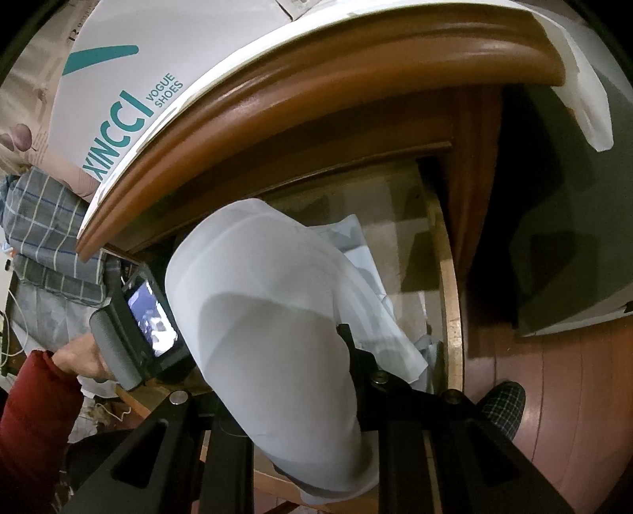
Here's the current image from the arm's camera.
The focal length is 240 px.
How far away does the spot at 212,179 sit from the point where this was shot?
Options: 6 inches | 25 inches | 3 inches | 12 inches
6 inches
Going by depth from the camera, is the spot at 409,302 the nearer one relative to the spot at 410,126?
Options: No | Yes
No
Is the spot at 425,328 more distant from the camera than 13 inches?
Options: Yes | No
No
